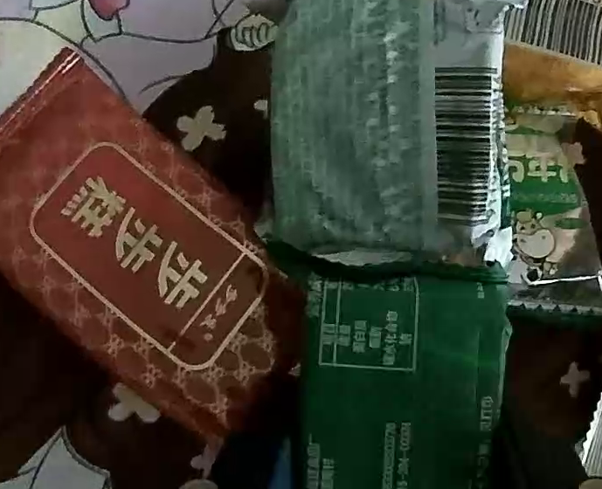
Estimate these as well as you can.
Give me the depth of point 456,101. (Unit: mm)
Looks like 100 millimeters.
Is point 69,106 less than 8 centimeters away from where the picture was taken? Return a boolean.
false
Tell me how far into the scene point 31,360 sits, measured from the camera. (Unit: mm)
Looks like 123 millimeters.
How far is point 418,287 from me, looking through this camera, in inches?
Point 418,287 sits about 3.9 inches away.
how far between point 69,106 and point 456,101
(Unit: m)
0.102 meters or so.
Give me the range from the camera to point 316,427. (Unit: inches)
Roughly 3.8 inches from the viewpoint.
